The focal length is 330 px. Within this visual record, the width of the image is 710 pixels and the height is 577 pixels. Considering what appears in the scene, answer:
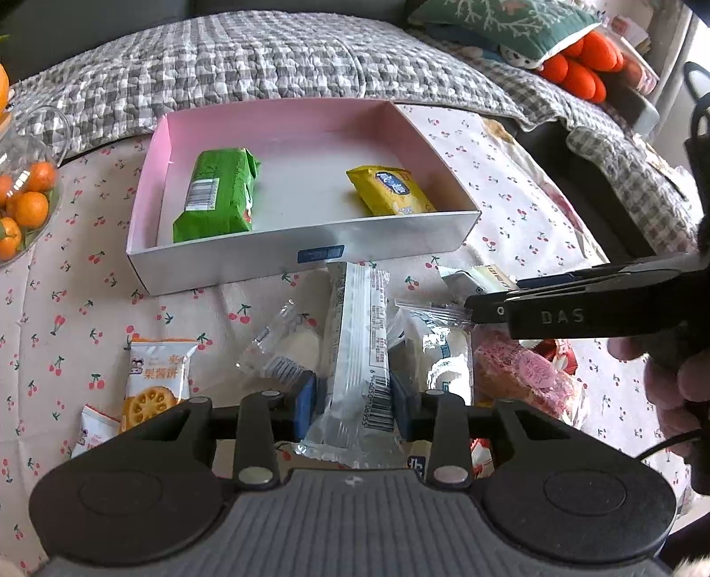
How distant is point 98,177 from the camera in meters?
0.255

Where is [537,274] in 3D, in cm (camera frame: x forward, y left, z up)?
(27.3, -17.3, 2.5)

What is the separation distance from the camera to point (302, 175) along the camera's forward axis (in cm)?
28.7

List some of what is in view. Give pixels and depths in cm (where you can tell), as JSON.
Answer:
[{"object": "orange-and-white biscuit packet", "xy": [153, 377], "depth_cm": 16.3}, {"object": "green biscuit pack", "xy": [218, 195], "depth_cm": 19.6}, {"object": "yellow snack bag", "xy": [391, 189], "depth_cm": 25.7}, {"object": "pink-wrapped cake", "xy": [524, 377], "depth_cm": 17.3}, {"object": "checked quilt", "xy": [266, 58], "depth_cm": 31.5}, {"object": "clear-wrapped white cake", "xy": [284, 350]}]

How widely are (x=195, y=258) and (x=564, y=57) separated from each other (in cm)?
98.4

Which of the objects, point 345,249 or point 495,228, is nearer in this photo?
point 345,249

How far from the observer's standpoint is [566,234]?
0.320 metres

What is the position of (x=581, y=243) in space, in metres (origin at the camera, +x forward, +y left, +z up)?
(0.316, -0.271, 0.068)

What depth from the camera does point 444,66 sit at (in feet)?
1.370

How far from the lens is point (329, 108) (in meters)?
0.311

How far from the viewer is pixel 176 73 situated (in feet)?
0.900

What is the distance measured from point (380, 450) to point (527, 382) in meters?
0.108

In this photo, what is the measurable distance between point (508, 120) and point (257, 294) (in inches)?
20.40

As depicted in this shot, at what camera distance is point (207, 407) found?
89 millimetres

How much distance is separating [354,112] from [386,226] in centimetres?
19.3

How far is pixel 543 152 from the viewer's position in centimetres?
53.8

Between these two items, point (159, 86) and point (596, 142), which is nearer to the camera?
point (159, 86)

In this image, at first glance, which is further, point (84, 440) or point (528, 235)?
point (528, 235)
